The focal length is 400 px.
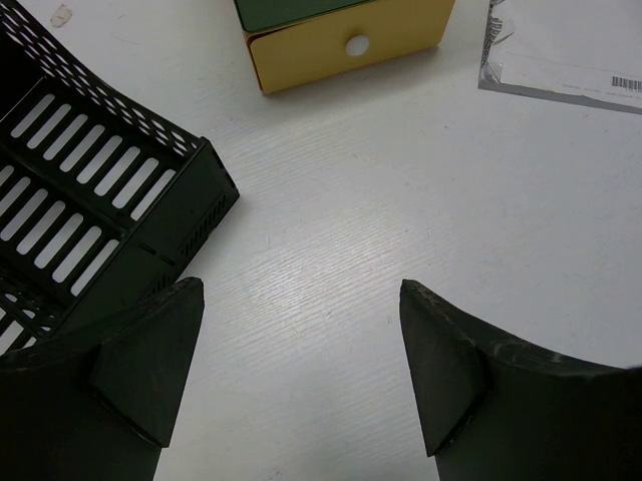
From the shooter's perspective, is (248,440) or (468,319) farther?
(248,440)

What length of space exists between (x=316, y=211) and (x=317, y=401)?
0.16 meters

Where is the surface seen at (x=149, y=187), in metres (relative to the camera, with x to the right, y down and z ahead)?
(-0.152, -0.053, 0.366)

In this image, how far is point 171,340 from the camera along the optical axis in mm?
118

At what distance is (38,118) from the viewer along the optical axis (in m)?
0.40

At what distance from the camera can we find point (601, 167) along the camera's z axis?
346 mm

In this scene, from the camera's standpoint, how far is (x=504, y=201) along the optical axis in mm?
343

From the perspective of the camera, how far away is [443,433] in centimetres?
9.8

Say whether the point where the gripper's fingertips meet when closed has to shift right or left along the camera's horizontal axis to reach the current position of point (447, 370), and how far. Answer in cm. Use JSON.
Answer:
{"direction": "right", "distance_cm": 3.8}

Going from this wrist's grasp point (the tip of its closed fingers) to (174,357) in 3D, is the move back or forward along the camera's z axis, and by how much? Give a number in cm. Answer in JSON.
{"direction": "back", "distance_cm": 3.0}

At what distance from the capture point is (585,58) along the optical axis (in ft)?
1.24

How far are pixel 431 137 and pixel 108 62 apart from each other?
1.131 feet

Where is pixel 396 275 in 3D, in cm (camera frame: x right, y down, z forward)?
(7.0, 2.6, 33.1)

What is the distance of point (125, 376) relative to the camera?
0.295 ft

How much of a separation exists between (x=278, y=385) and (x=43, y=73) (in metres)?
0.39

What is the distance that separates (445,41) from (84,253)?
1.324 ft

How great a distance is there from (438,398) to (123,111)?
34.5cm

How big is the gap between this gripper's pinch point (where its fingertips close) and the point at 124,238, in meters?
0.15

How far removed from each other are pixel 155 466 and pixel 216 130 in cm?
32.8

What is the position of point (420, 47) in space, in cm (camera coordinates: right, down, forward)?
(10.6, -19.4, 38.5)

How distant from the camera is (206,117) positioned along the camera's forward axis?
38.7 cm

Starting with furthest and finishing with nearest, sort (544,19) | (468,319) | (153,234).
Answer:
(544,19), (153,234), (468,319)

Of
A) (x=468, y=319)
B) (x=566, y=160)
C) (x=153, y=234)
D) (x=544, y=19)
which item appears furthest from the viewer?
(x=544, y=19)

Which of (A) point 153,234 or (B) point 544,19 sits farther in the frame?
(B) point 544,19

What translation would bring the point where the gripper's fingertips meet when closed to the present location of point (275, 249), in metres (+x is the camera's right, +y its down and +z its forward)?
(-0.028, -0.013, 0.195)

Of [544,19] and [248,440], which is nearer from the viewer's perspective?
[248,440]

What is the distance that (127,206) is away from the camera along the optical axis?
361 mm
